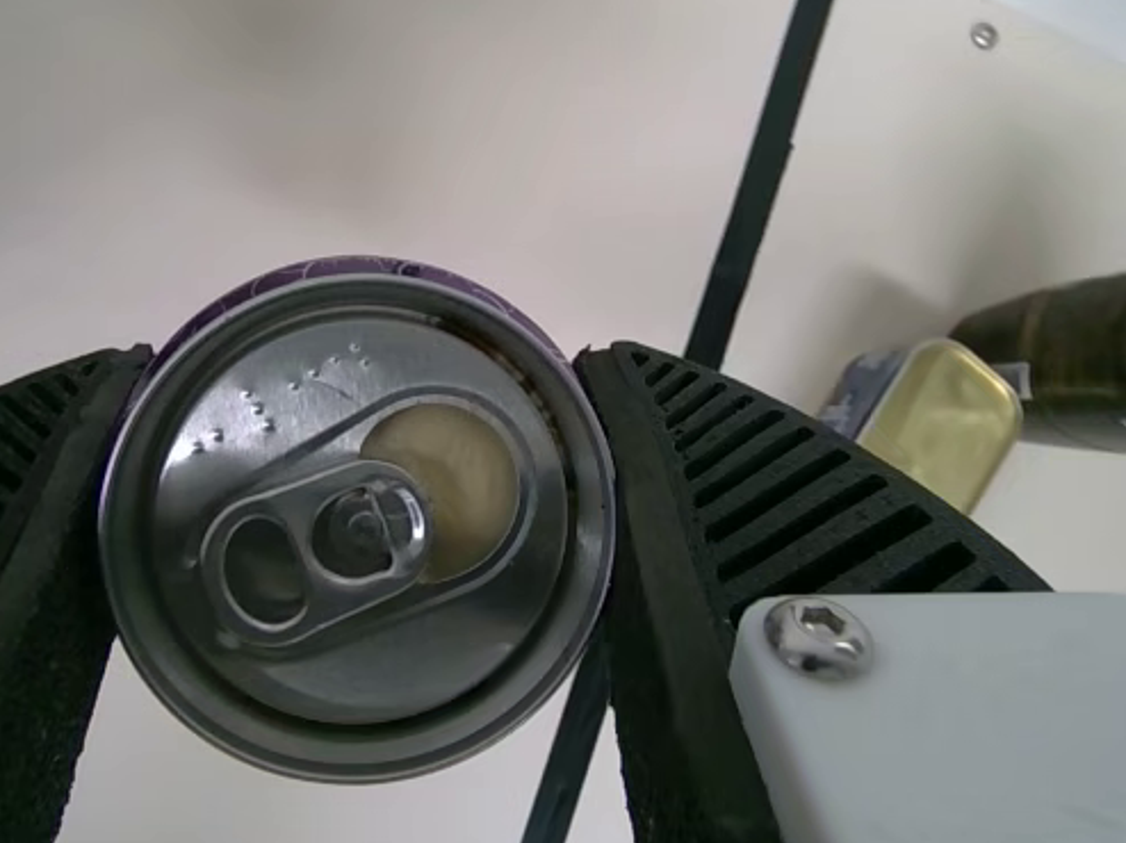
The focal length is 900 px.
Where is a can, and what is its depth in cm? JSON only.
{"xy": [358, 497], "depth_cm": 9.3}
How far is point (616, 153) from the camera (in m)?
0.40
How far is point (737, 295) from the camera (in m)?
0.40
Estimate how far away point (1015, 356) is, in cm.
36.6
